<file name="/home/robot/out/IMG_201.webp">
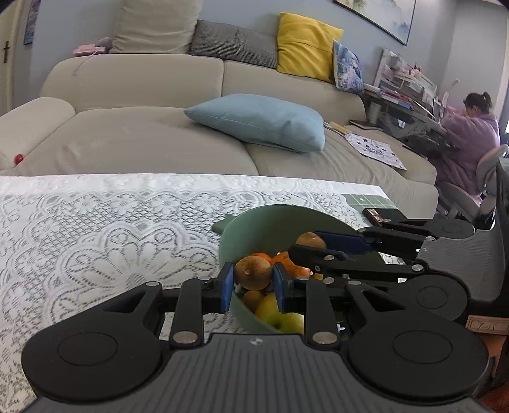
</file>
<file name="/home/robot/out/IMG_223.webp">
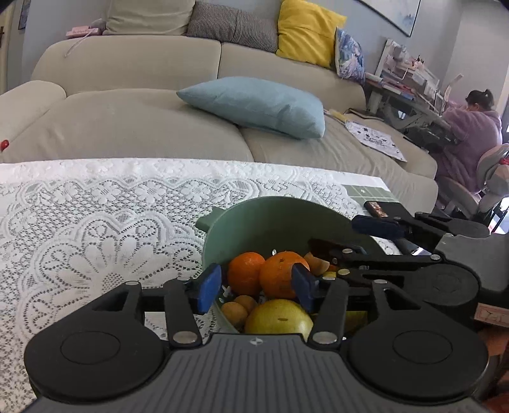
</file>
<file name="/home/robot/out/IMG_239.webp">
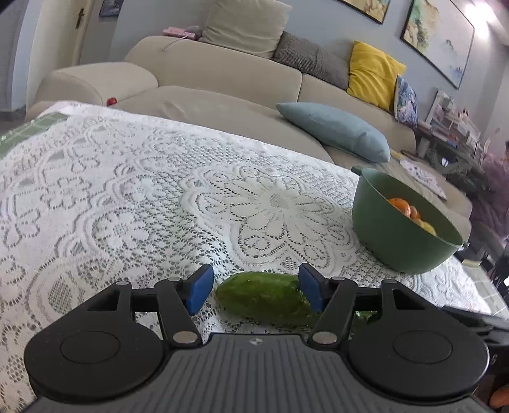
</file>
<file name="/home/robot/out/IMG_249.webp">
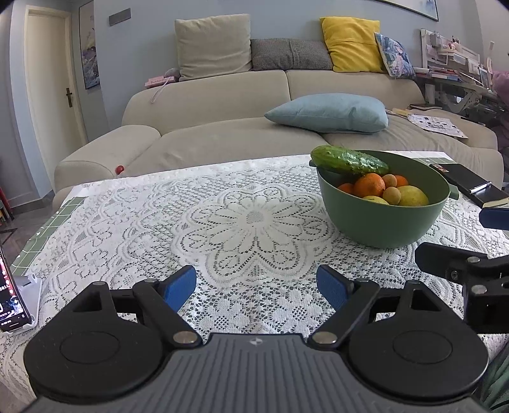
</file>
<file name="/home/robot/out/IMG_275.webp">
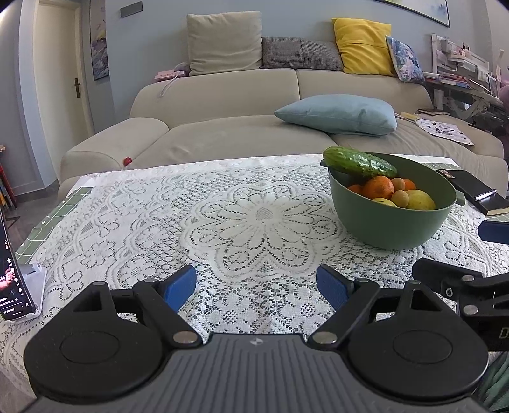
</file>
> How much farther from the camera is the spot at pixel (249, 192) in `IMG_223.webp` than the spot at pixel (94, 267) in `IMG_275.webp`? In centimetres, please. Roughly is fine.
13 centimeters
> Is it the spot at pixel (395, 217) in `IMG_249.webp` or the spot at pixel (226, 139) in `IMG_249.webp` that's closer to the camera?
the spot at pixel (395, 217) in `IMG_249.webp`
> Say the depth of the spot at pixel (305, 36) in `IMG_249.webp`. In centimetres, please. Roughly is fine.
roughly 118 centimeters
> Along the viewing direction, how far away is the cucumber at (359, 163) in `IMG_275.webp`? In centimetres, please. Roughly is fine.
roughly 30 centimeters
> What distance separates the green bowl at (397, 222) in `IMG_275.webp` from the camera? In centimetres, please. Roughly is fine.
roughly 23 centimeters
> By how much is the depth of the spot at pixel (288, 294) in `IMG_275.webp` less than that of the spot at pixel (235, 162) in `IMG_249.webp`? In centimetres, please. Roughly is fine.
36 centimeters
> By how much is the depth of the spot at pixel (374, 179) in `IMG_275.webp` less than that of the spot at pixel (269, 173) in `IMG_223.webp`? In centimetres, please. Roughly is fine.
18 centimeters
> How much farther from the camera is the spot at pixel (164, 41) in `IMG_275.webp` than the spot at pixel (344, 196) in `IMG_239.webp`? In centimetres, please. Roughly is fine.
70 centimeters
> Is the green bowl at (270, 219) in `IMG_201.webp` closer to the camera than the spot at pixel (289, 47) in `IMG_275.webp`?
yes
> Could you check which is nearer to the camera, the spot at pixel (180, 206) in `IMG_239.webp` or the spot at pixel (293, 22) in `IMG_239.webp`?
the spot at pixel (180, 206) in `IMG_239.webp`
